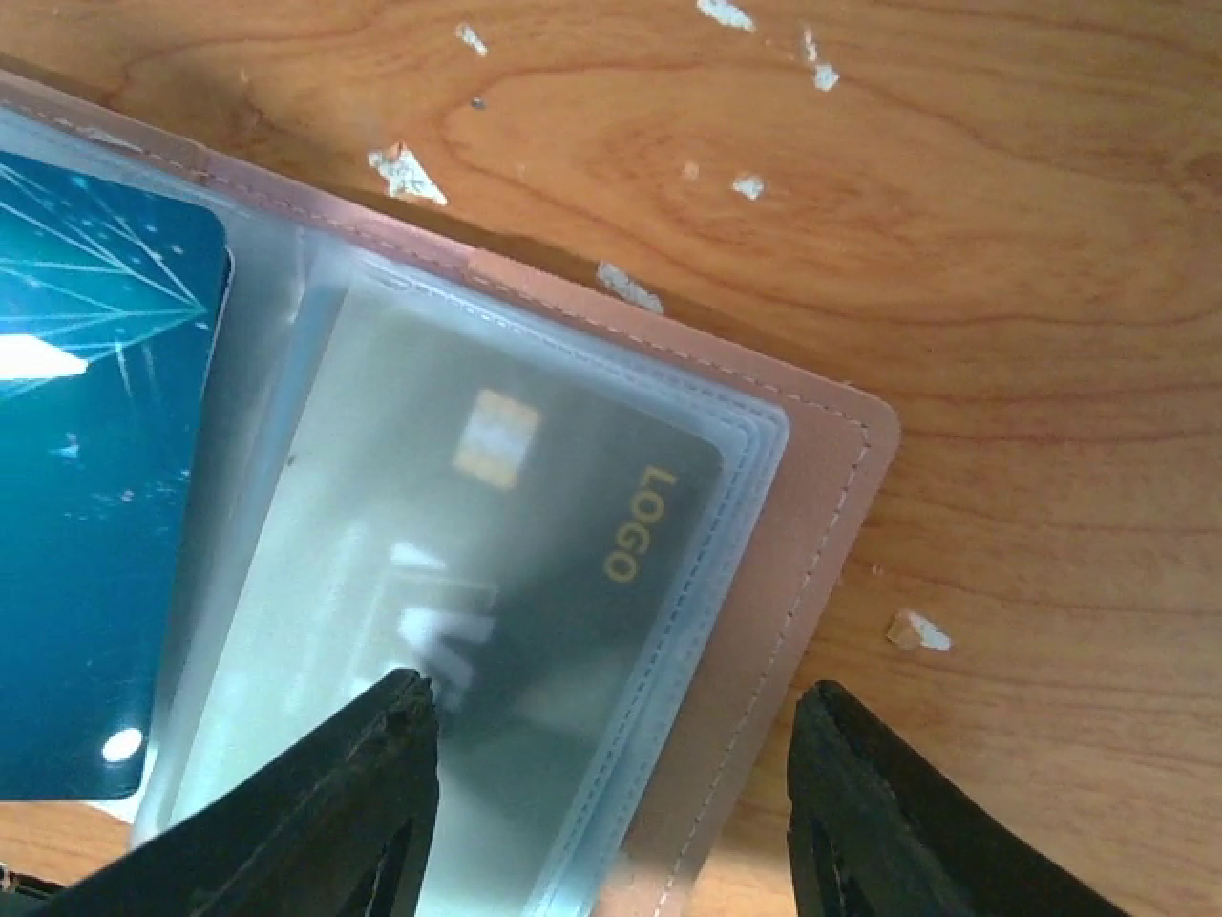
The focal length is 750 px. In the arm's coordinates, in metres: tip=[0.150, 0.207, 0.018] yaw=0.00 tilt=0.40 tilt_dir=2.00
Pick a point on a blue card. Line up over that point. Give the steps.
Blue card: at (86, 480)
Spot straight below the gripper: (632, 682)
Error right in the image ≈ -0.066 m
Error up in the image ≈ 0.030 m
Image right, in the arm's axes = (cos(yaw), sin(yaw)) = (cos(0.00), sin(0.00)) = (1.000, 0.000)
Image up, in the arm's axes = (-sin(yaw), cos(yaw)) = (0.000, 1.000)
Move = error right × image right + error up × image up = -0.066 × (1.000, 0.000) + 0.030 × (0.000, 1.000) = (-0.066, 0.030) m
Goal = tip + move = (0.150, 0.207) + (-0.066, 0.030) = (0.084, 0.237) m
Distance to move = √((-0.066)² + 0.030²) = 0.072 m
Lined up to begin with (within 0.02 m)? 0.072 ≥ 0.02, so no
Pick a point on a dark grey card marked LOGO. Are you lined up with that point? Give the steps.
Dark grey card marked LOGO: at (556, 554)
Spot straight below the gripper: (632, 682)
Error right in the image ≈ -0.010 m
Error up in the image ≈ 0.018 m
Image right, in the arm's axes = (cos(yaw), sin(yaw)) = (cos(0.00), sin(0.00)) = (1.000, 0.000)
Image up, in the arm's axes = (-sin(yaw), cos(yaw)) = (0.000, 1.000)
Move = error right × image right + error up × image up = -0.010 × (1.000, 0.000) + 0.018 × (0.000, 1.000) = (-0.010, 0.018) m
Goal = tip + move = (0.150, 0.207) + (-0.010, 0.018) = (0.140, 0.225) m
Distance to move = √((-0.010)² + 0.018²) = 0.021 m
Lined up (within 0.02 m)? 0.021 ≥ 0.02, so no
